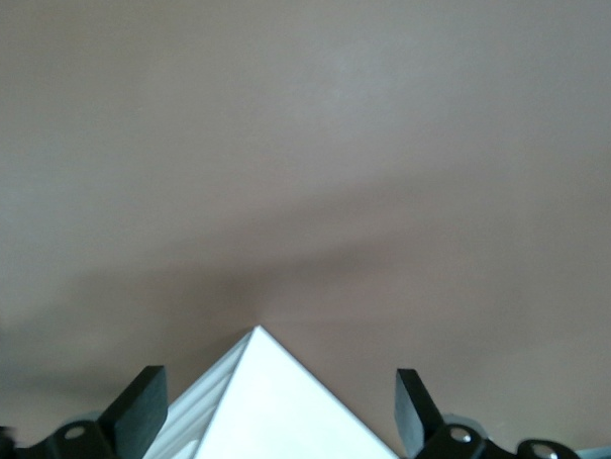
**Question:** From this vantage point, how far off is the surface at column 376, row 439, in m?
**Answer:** The camera is 0.590 m from the surface at column 376, row 439.

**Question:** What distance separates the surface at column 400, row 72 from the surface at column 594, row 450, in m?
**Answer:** I'd say 0.614 m.

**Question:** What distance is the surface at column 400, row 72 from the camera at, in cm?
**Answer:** Its depth is about 46.9 cm.

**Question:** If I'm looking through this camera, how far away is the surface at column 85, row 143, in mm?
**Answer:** I'd say 529 mm.

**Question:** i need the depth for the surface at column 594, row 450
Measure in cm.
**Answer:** That's 56.6 cm.

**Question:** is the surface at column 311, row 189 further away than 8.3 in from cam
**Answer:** Yes.

